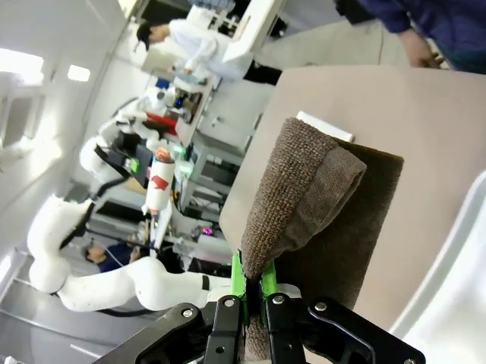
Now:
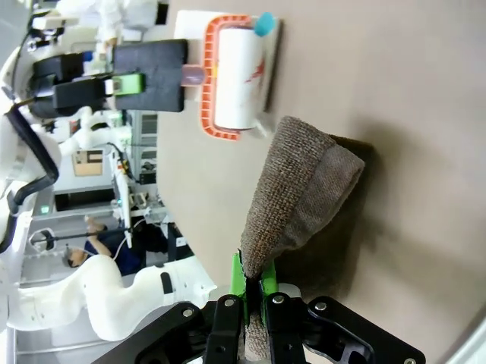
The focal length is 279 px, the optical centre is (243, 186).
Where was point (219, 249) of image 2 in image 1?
hidden
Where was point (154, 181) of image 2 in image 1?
[196, 217]
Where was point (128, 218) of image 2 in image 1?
[160, 240]
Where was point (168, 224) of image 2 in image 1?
[193, 259]
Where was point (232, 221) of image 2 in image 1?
hidden
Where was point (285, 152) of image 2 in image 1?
moved
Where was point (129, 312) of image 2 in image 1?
[170, 297]
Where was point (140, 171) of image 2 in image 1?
[188, 204]
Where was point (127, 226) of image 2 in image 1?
[156, 246]
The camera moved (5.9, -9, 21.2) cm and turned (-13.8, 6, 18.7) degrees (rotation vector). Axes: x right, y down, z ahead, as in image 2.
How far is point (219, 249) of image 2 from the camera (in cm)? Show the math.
In image 1: hidden, so can't triangulate
Estimated depth ≈ 45.6 cm
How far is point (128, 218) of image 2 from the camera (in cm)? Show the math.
In image 1: (160, 240)
Lens distortion: too large to triangulate
Estimated depth ≈ 206.3 cm
